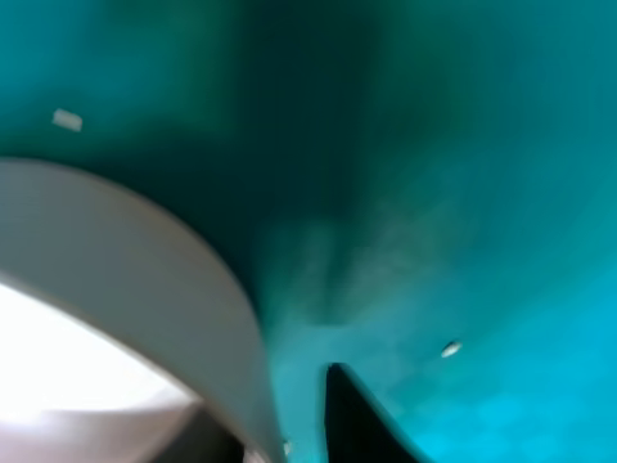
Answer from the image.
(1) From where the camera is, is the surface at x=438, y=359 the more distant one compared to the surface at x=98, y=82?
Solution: Yep
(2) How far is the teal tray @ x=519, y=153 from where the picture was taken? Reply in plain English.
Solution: The depth is 8.4 cm.
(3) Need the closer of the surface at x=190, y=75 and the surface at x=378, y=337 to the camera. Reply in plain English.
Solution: The surface at x=190, y=75 is closest.
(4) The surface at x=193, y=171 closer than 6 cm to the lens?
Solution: Nope
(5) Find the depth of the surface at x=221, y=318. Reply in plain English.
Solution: About 8.3 cm.
